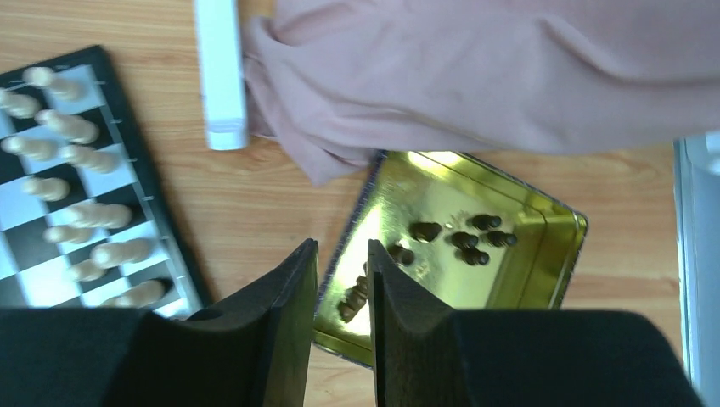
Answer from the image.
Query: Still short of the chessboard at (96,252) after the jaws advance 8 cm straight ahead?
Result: no
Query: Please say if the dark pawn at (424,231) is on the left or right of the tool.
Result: right
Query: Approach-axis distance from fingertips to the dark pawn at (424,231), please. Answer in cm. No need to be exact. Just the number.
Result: 9
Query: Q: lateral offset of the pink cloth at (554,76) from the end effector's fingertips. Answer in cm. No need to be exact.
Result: right by 10
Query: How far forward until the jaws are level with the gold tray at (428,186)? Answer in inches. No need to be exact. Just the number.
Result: 5
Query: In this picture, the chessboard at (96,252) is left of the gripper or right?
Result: left
